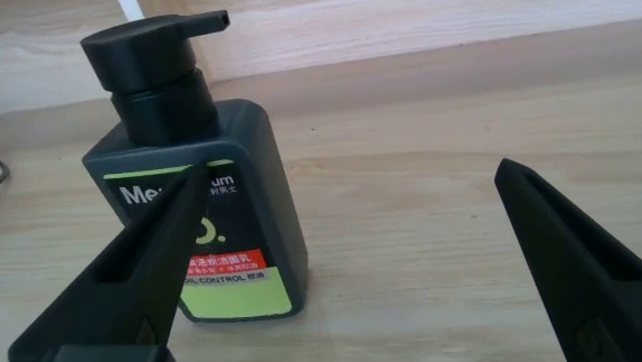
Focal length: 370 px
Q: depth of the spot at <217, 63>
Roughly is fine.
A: 48 centimeters.
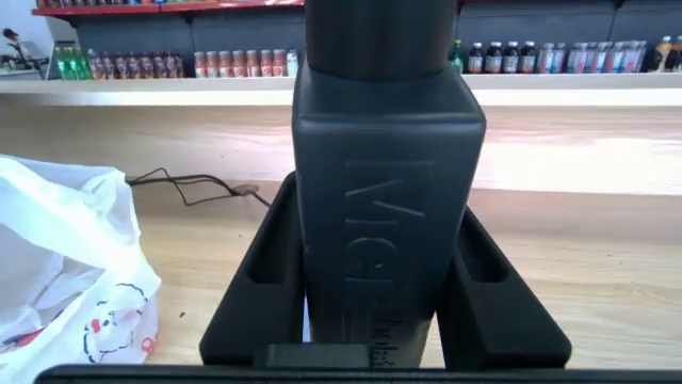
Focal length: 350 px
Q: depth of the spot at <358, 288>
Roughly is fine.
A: 8 centimeters.
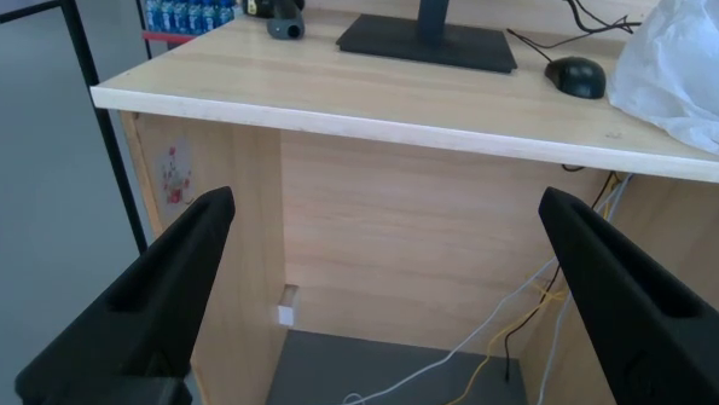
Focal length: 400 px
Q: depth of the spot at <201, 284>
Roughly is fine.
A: 10 centimeters.
